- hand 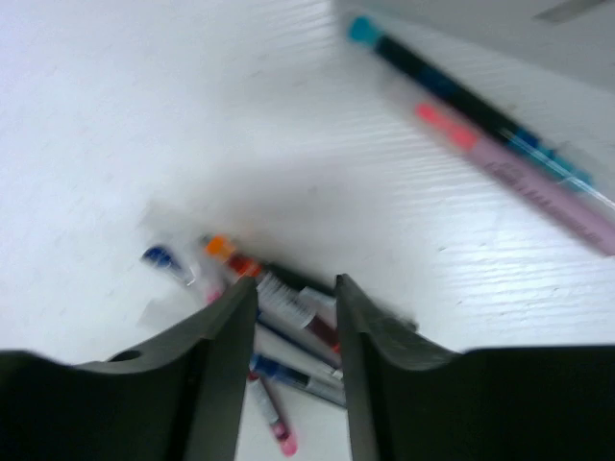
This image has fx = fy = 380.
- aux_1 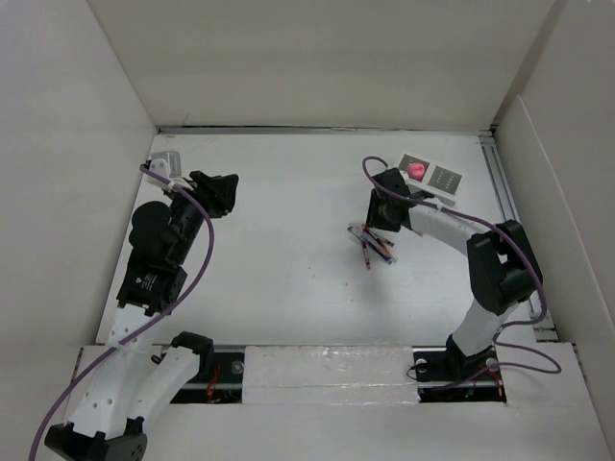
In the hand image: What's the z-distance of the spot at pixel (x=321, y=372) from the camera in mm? 199 millimetres
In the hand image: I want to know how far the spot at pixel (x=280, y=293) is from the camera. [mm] 174 millimetres
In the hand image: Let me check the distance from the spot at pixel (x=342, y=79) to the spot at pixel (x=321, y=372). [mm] 143 millimetres
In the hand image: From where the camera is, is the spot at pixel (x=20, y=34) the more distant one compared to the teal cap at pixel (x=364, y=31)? Yes
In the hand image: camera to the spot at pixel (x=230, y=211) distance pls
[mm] 179 millimetres
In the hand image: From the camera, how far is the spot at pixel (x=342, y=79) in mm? 154 millimetres
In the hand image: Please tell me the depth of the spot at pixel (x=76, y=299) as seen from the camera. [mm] 207 millimetres
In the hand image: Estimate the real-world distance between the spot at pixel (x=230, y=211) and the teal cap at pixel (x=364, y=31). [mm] 95 millimetres
